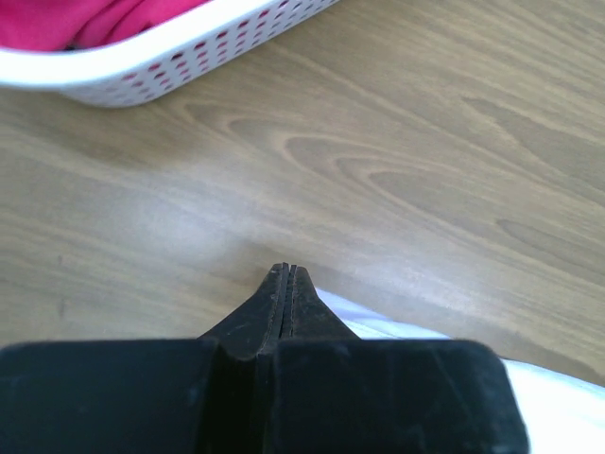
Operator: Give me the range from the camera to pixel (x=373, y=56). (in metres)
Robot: I'd say 0.242 m.
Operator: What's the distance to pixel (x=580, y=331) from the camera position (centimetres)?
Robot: Its depth is about 25.6 cm.
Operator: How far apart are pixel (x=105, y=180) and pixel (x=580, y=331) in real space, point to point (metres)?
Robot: Straight line: 0.325 m.
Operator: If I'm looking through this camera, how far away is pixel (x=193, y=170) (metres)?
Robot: About 0.216 m.
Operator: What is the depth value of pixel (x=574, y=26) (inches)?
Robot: It's about 10.7 in away.
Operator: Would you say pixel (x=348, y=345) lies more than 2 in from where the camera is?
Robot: nope
